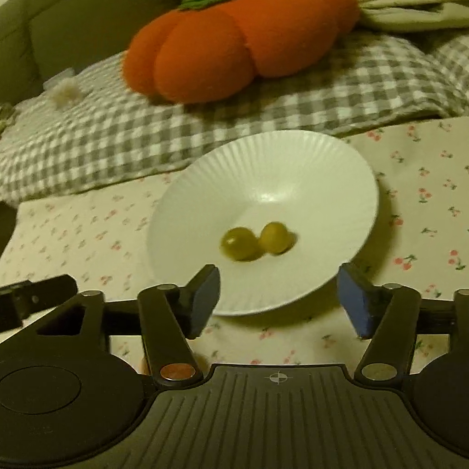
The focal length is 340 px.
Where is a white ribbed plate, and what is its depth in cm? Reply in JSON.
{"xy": [308, 181], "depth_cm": 33.7}
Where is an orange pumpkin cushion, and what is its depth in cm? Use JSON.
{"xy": [190, 56], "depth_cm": 37.3}
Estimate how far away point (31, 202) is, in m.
0.472
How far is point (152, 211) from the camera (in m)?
0.387
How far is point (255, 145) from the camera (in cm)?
37.3
